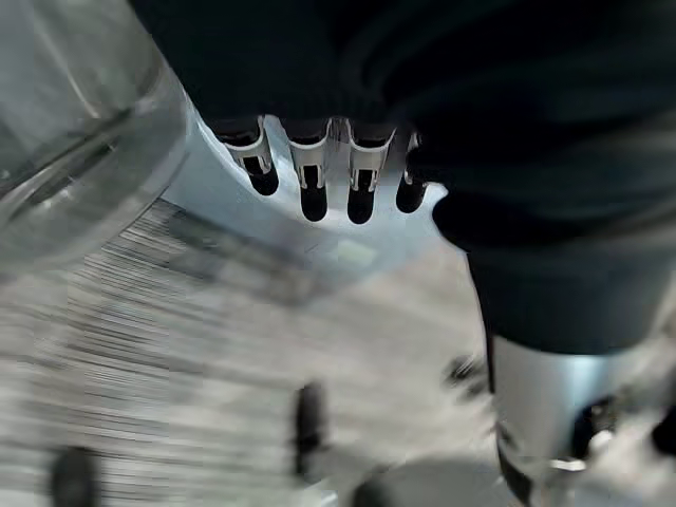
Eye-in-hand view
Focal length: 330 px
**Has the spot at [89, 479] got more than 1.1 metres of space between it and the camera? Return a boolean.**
False

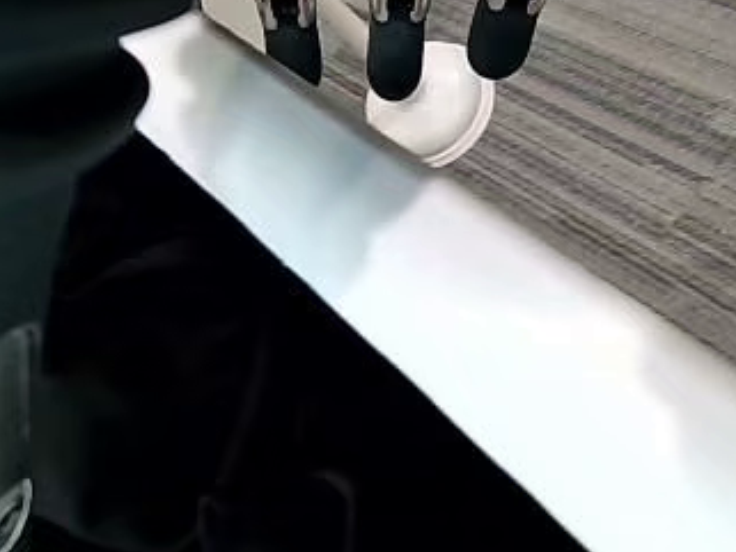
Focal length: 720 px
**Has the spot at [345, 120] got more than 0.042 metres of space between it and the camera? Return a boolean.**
True

